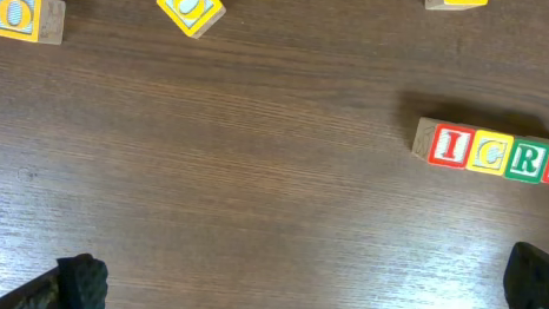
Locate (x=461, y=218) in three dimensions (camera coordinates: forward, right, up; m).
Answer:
(0.312, 0.156, -0.053)

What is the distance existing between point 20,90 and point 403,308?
0.346 m

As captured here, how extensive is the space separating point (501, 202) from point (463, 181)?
0.130ft

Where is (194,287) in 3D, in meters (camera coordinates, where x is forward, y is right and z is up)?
(0.319, -0.064, -0.108)

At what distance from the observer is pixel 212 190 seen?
0.980ft

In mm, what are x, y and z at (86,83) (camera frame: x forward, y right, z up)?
(276, -133, 51)

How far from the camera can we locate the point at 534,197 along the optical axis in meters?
0.310

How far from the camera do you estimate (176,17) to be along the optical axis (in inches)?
9.39

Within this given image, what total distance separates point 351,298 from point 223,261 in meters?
0.114

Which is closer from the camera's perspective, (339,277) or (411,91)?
(411,91)

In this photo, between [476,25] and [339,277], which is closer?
[476,25]

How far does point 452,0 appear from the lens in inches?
9.52

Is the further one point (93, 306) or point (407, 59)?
point (407, 59)

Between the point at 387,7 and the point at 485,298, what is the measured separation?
0.865ft

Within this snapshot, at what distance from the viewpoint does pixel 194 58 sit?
0.274 meters

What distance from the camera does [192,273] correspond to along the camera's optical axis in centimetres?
31.6

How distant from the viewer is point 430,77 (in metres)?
0.283

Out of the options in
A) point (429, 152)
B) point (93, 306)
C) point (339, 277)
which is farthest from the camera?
point (339, 277)

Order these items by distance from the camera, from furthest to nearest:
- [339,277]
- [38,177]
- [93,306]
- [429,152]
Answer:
[339,277]
[38,177]
[429,152]
[93,306]

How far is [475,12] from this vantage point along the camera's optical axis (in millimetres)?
273

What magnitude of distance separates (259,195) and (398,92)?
13.3cm

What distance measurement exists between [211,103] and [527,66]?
24.5cm

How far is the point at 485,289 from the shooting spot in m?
0.329
